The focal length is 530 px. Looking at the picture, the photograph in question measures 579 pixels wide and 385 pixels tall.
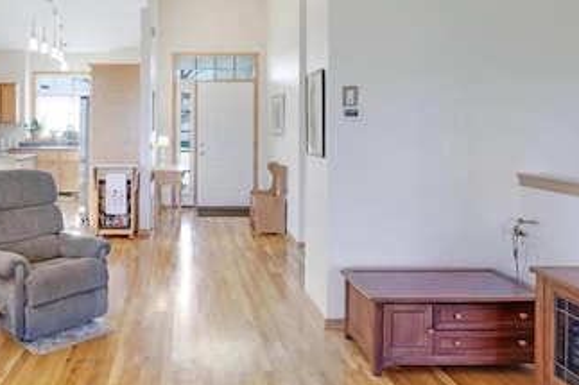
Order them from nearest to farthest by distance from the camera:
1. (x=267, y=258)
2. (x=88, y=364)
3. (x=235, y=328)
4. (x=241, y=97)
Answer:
(x=88, y=364) → (x=235, y=328) → (x=267, y=258) → (x=241, y=97)

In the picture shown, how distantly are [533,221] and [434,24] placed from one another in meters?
1.45

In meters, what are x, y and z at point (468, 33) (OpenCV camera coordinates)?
(1.18, -1.11, 3.79)

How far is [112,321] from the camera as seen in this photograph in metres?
3.72

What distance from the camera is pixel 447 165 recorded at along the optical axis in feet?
12.8

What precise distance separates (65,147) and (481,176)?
7.19 meters

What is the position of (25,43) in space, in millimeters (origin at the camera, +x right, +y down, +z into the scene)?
(-4480, -2517, 8053)

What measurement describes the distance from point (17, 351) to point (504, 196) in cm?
337

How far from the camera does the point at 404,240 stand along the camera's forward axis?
3930 mm

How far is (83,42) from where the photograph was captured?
28.0 feet

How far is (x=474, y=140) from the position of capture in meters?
3.90

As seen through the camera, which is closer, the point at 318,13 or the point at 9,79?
the point at 318,13

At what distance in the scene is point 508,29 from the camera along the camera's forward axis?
383 centimetres

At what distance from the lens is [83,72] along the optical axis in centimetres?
914

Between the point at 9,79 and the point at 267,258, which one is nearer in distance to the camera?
the point at 267,258

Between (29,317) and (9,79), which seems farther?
(9,79)

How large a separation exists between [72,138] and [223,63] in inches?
134

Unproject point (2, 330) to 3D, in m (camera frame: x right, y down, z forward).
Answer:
(-1.94, 0.94, 3.38)

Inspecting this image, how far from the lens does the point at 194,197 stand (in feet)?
26.9

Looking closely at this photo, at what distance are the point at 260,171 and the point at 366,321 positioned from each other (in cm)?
497

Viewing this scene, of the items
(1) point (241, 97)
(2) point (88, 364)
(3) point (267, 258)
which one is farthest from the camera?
(1) point (241, 97)

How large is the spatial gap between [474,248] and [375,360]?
1.18 meters

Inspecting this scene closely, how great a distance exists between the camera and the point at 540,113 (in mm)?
3961
